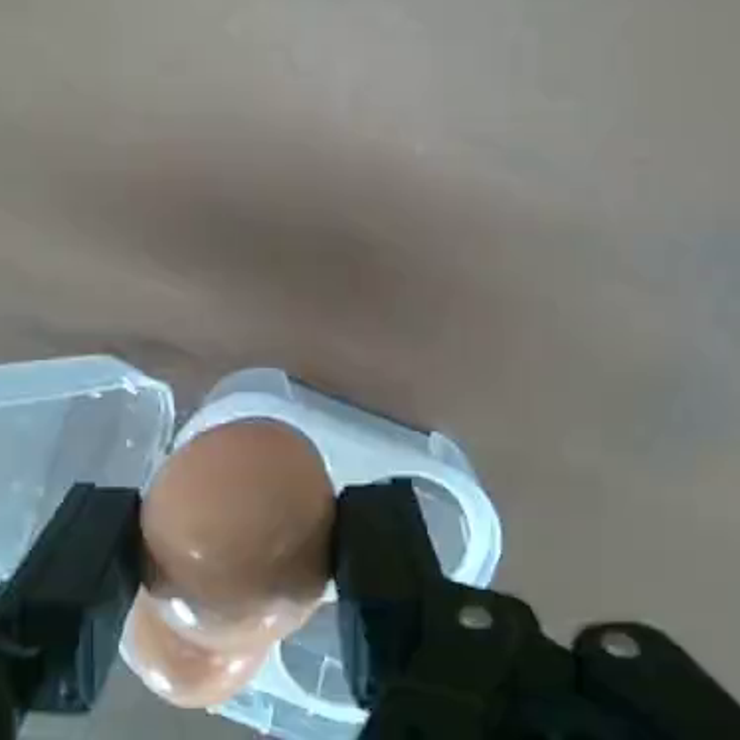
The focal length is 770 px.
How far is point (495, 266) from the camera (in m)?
0.245
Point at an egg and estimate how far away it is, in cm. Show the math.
Location: (238, 507)
Opposite edges: (238, 420), (238, 647)
Size in the image = 647 - 420 = 227 px
Physical size ≈ 3.9 cm
Depth = focal length × physical size / size in the image = 770 × 3.9 / 227 = 13.2 cm
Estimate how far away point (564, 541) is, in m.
0.262
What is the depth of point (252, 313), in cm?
25.2
